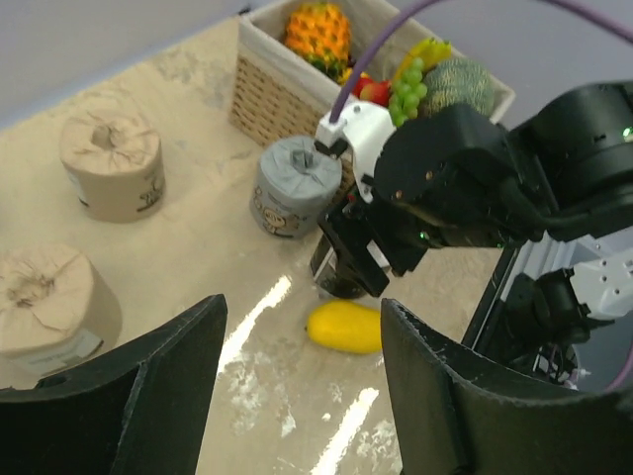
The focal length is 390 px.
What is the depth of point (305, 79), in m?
0.491
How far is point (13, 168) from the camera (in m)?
0.513
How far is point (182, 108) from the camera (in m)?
0.638
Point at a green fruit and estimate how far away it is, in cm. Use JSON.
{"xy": [458, 81], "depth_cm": 52.4}
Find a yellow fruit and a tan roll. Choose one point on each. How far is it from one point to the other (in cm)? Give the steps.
Yellow fruit: pixel (341, 326), depth: about 46.6 cm
Tan roll: pixel (109, 147), depth: about 45.1 cm
Gap in the image plane: about 34.7 cm
Depth gap = 46.6 - 45.1 = 1.5 cm
Total distance = sqrt(gap in the image plane^2 + depth gap^2) = sqrt(34.7^2 + 1.5^2) = 34.7 cm
